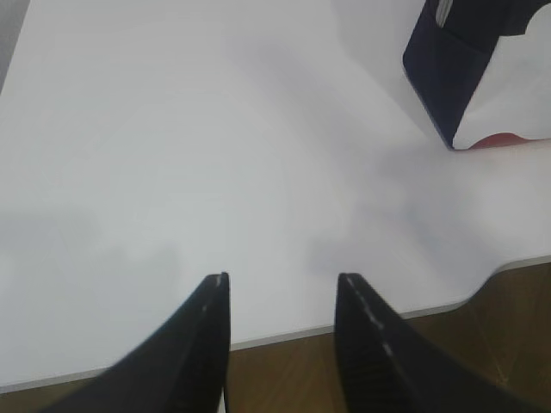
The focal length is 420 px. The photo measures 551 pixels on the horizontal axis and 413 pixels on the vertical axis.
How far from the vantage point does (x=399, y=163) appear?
0.323 meters

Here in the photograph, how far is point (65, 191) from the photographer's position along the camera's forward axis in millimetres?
297

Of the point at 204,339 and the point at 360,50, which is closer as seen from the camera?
the point at 204,339

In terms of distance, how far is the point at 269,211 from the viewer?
11.51 inches

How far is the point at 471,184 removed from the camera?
0.312m

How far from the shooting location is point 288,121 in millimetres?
345

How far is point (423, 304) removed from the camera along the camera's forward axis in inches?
10.07

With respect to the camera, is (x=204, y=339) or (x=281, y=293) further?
(x=281, y=293)

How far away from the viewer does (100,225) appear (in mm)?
282

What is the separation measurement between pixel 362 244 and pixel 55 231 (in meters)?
0.202

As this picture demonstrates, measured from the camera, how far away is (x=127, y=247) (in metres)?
0.273

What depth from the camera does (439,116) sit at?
0.330m

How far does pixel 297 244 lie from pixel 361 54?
0.716 ft

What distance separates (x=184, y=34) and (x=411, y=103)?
223 mm

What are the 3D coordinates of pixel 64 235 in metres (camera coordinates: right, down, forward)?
(-0.140, 0.026, 0.277)

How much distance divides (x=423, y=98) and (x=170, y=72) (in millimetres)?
220

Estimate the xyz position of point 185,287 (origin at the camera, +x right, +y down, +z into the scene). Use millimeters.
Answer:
(-57, 57, 258)

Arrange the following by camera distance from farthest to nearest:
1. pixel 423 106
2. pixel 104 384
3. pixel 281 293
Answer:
pixel 423 106, pixel 281 293, pixel 104 384

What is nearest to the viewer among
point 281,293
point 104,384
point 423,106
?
point 104,384

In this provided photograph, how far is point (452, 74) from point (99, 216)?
0.265m

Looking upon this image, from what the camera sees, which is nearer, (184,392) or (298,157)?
(184,392)

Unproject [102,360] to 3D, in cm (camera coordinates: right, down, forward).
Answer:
(-9.6, 9.0, 23.1)

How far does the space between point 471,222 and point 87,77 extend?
330mm
